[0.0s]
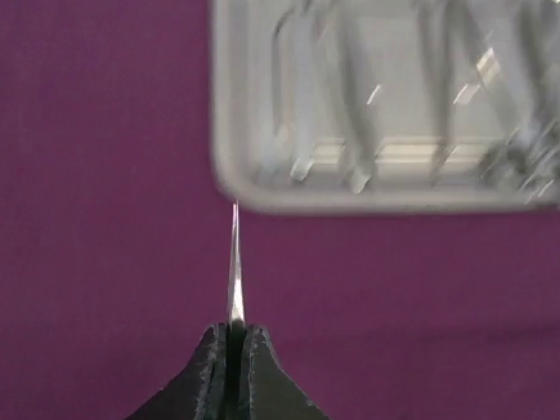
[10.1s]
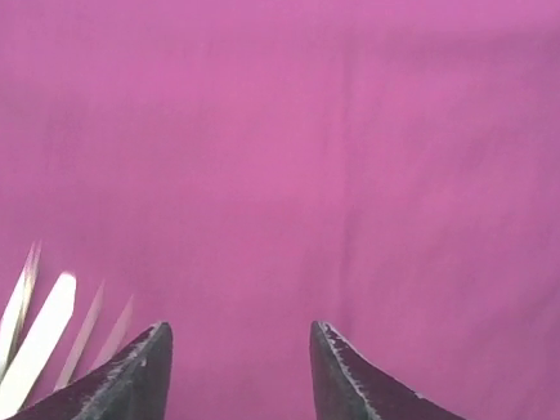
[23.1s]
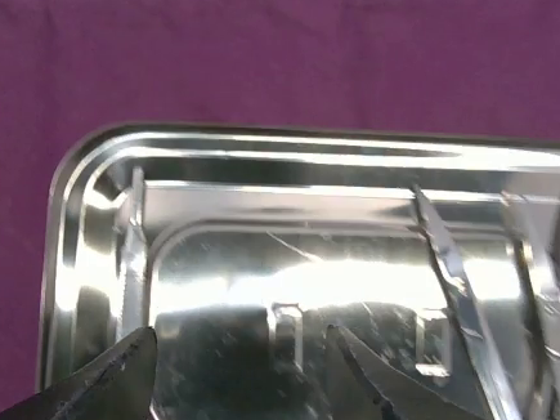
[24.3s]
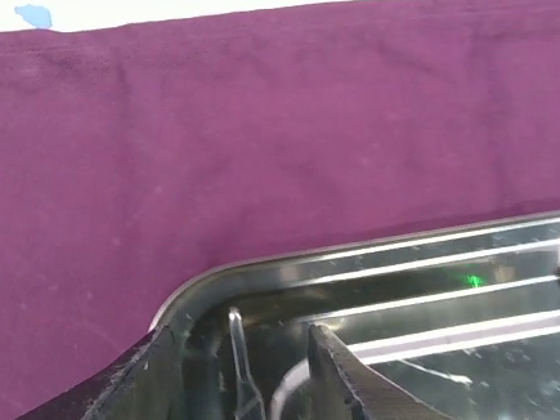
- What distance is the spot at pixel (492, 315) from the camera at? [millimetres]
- Approximately 169 millimeters.
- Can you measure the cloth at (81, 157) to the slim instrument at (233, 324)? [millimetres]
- Approximately 80 millimeters.
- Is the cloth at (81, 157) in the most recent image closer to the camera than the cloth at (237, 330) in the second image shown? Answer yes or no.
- Yes.
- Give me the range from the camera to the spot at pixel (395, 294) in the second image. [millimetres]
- Approximately 280 millimeters.
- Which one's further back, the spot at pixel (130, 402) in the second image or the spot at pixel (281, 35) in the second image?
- The spot at pixel (281, 35) in the second image.
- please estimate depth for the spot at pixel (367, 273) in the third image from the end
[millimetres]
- Approximately 281 millimeters.
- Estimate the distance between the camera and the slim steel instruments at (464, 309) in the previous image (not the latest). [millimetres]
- Approximately 200 millimeters.
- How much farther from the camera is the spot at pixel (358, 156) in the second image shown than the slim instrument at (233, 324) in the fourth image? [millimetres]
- 124 millimeters.
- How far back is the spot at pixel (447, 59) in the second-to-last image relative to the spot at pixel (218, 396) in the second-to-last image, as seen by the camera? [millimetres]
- Approximately 33 millimeters.
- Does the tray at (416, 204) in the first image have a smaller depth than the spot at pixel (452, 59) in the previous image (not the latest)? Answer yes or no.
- No.
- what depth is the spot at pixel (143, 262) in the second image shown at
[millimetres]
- Approximately 268 millimeters.
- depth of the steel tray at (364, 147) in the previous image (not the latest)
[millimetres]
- Approximately 208 millimeters.
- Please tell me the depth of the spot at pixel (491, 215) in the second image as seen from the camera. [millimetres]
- Approximately 295 millimeters.
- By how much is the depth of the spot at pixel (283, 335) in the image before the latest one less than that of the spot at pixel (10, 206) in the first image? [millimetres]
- 80 millimeters.
